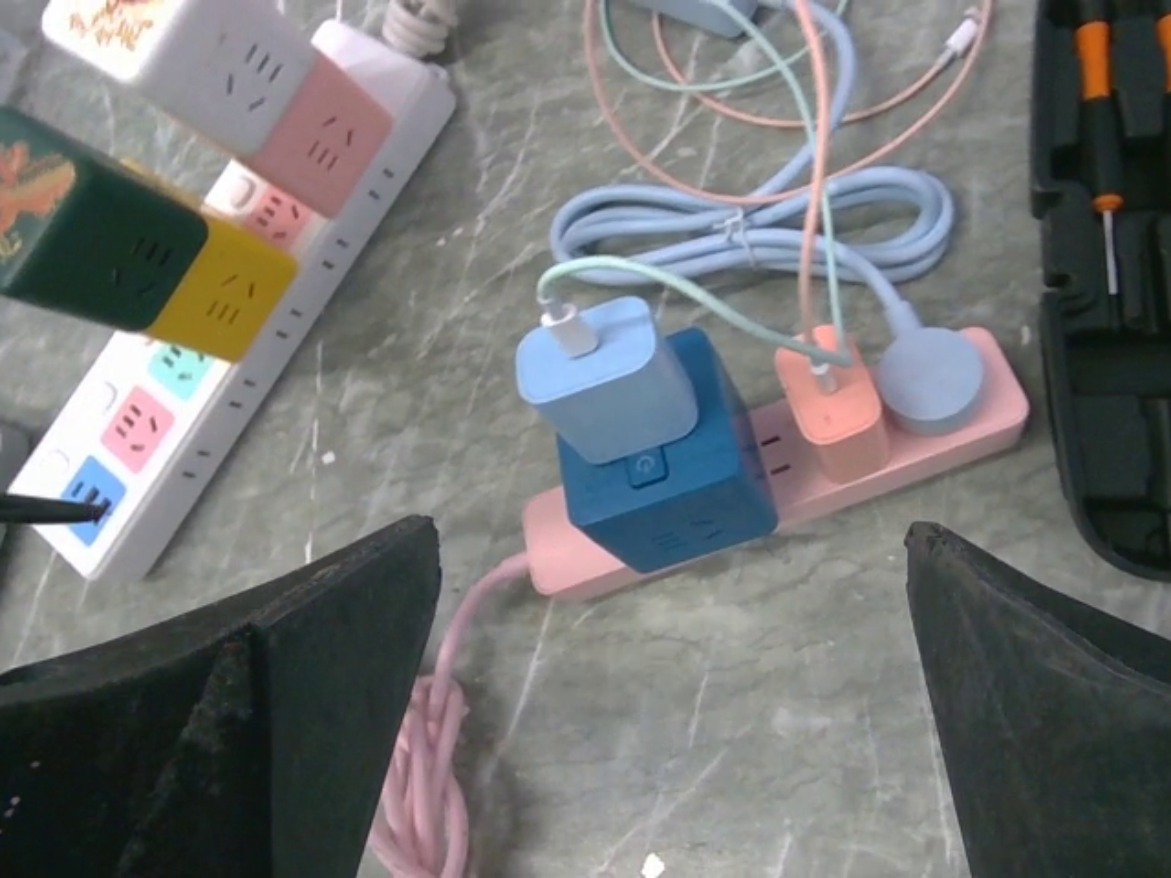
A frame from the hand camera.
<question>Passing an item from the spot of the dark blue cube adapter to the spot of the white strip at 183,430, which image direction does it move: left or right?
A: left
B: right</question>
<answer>A</answer>
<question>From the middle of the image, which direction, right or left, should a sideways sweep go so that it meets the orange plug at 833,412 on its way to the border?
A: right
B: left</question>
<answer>A</answer>
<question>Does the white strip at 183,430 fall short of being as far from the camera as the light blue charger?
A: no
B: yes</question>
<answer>A</answer>
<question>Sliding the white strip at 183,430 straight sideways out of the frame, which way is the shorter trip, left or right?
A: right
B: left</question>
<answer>B</answer>
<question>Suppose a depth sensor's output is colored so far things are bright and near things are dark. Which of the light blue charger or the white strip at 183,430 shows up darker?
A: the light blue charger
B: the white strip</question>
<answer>A</answer>
